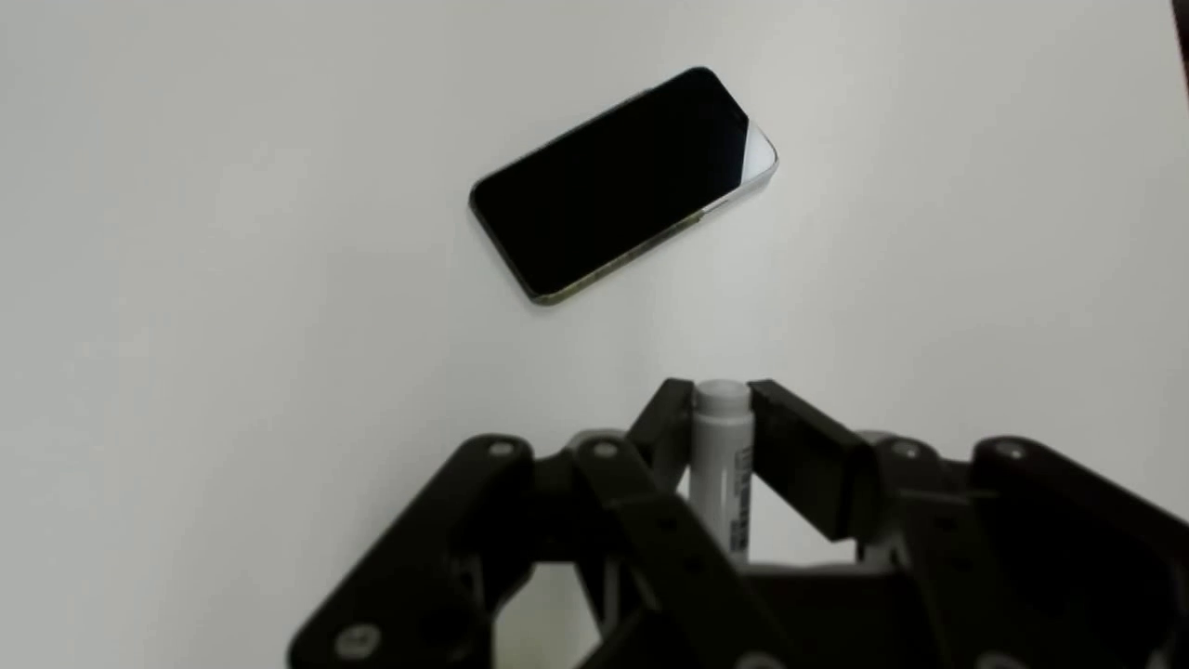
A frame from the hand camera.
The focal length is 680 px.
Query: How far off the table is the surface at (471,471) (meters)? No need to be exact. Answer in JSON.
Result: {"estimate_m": 0.20}
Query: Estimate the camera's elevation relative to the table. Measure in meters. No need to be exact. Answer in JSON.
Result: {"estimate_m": 0.32}
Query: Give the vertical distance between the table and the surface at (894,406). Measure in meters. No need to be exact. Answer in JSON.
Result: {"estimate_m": 0.00}
